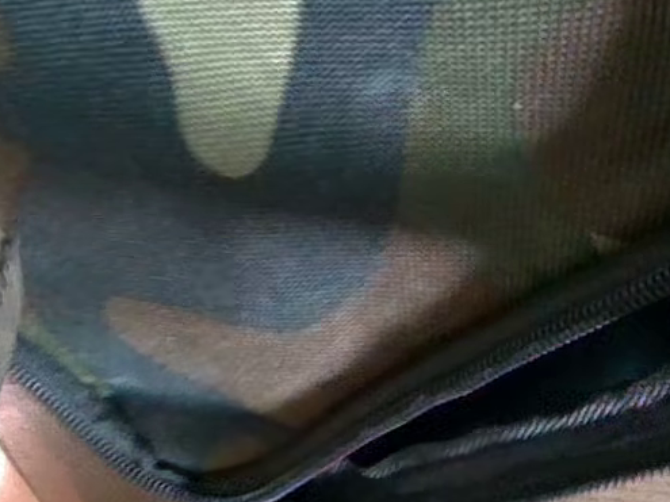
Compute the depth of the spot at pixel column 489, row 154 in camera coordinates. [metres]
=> Approx. 0.131 metres
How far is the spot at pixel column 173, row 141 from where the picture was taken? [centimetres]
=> Approx. 14.6 centimetres
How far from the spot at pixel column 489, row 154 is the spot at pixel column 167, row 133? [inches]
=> Approx. 2.1 inches
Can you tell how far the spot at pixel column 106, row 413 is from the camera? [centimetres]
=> Approx. 20.2 centimetres
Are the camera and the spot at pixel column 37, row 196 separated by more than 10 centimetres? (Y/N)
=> Y
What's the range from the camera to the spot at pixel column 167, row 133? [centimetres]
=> Approx. 14.6 centimetres
